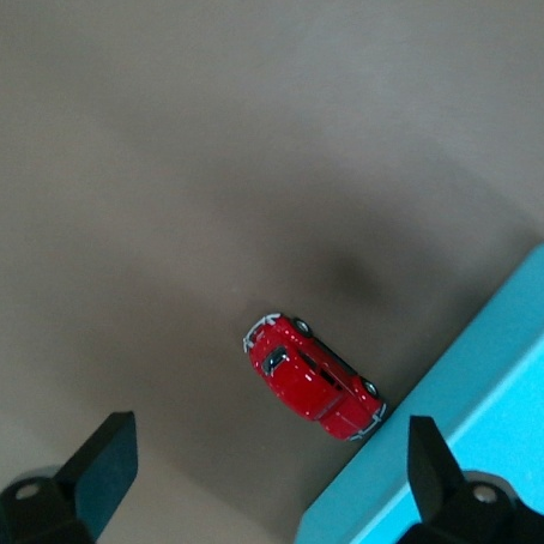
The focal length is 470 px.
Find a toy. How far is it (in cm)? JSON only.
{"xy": [302, 370], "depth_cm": 31.6}
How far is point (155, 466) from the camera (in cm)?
39.3
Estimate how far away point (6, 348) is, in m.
0.383
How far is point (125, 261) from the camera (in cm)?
35.2
